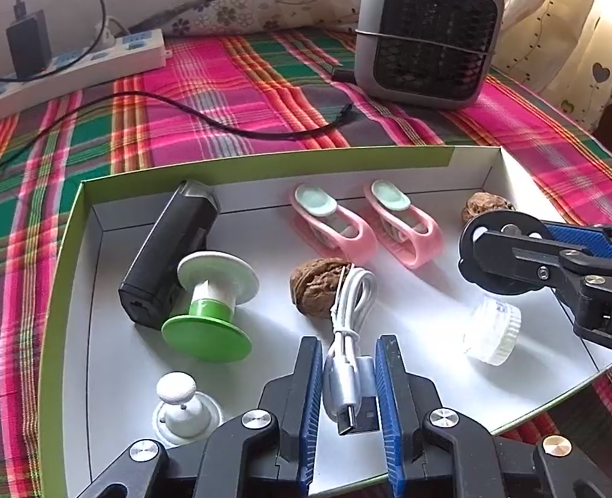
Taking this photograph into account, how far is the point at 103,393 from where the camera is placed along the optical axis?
0.125m

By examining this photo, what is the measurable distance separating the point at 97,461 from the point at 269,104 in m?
0.265

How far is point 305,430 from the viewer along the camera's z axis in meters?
0.077

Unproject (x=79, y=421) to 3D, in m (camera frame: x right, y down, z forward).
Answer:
(-0.087, 0.063, 0.109)

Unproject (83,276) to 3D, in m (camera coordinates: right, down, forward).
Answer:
(-0.102, 0.012, 0.147)

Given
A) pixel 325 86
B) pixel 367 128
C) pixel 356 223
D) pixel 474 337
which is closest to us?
pixel 474 337

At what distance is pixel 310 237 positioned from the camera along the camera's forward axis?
0.606ft

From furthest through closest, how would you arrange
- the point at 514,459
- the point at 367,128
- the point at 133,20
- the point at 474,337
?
the point at 133,20 → the point at 367,128 → the point at 474,337 → the point at 514,459

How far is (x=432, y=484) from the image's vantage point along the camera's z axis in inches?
2.43

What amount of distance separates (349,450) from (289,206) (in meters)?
0.125

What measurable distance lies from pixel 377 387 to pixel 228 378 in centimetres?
6.2

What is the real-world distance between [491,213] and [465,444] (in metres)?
0.123

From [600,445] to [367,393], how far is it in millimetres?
128

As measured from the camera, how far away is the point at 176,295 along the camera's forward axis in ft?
0.469

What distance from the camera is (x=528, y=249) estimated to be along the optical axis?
5.12 inches

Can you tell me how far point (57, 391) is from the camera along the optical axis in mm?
101

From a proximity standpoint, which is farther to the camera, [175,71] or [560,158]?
[175,71]

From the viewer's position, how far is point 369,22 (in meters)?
0.248

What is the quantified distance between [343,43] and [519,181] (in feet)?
1.033

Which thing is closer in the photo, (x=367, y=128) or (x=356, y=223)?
(x=356, y=223)

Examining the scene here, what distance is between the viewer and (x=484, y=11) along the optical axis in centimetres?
22.3

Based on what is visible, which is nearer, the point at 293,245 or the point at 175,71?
the point at 293,245

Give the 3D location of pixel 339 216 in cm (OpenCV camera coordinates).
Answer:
(1.6, -1.5, 17.2)
